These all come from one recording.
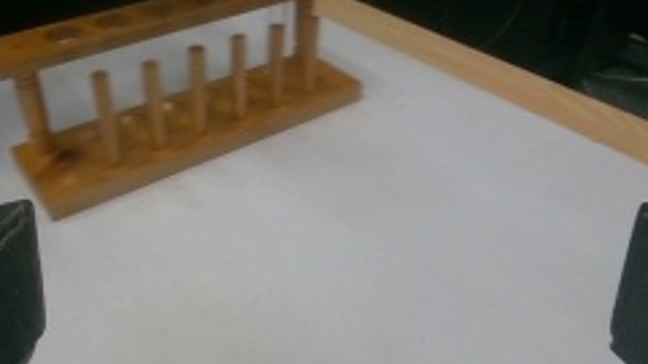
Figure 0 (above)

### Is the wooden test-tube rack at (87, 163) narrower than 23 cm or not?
Yes.

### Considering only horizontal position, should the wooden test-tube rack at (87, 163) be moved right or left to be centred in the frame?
right

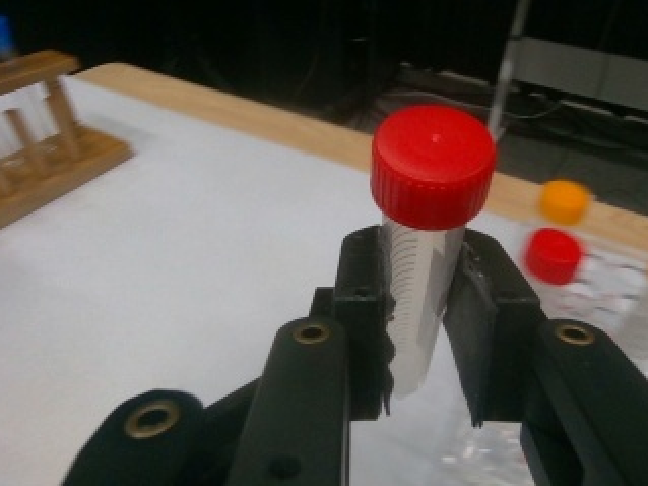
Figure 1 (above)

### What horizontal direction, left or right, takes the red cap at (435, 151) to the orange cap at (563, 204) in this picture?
right

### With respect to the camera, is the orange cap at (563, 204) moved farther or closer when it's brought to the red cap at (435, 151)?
closer

